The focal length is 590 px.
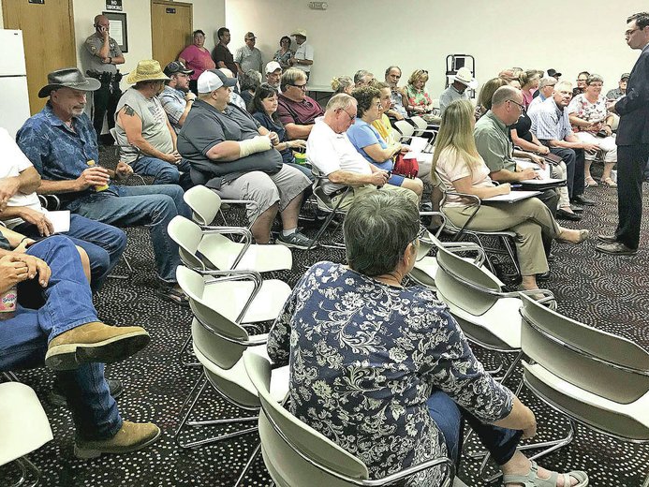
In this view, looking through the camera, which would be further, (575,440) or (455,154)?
(455,154)

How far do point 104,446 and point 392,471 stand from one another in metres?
1.19

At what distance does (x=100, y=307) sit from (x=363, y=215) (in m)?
2.36

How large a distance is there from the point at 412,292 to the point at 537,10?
10758mm

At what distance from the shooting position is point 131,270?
12.9 ft

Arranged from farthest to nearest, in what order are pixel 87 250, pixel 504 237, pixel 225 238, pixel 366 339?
pixel 504 237
pixel 225 238
pixel 87 250
pixel 366 339

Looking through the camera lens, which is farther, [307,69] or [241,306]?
[307,69]

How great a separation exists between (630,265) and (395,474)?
3951 millimetres

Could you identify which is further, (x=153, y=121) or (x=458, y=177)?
(x=153, y=121)

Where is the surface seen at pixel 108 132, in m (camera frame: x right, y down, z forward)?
(-3.30, -1.69, 9.00)

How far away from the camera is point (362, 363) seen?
1323 mm

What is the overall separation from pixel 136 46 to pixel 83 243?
744 cm

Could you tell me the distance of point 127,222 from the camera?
3.43 meters

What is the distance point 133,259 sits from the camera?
4.14 metres

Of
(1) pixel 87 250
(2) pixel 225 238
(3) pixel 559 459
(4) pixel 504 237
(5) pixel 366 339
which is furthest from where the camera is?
(4) pixel 504 237

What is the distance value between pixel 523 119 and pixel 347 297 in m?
5.07

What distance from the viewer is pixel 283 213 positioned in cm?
450

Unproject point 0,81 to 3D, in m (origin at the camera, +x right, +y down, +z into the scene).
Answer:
(-3.54, -1.77, 6.43)

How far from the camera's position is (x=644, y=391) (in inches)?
69.1

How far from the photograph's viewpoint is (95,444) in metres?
2.10

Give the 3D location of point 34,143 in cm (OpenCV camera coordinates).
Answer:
(-150, -52, 305)

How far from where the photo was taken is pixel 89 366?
1.94 m

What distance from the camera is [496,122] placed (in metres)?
4.26
